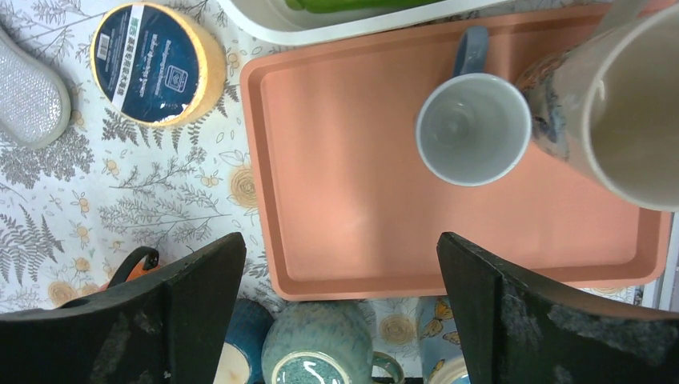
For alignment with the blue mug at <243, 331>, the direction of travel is left.
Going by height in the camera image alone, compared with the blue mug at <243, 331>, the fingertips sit higher.
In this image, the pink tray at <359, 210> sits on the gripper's right.
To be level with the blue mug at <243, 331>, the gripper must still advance 3.5 cm.
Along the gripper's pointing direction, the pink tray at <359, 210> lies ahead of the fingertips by 11.9 cm.
